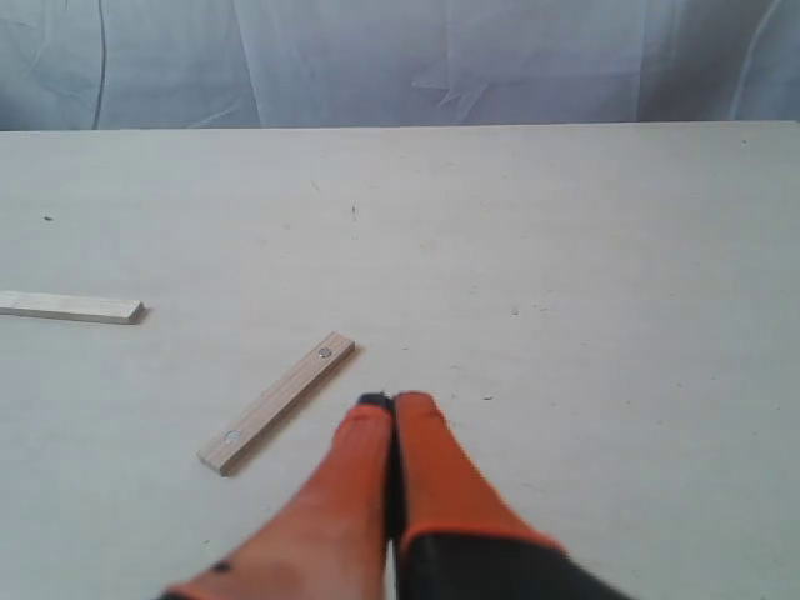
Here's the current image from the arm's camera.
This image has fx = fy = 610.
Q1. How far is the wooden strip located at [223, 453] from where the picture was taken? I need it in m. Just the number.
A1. 0.33

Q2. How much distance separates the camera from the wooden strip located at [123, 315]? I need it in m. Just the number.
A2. 0.43

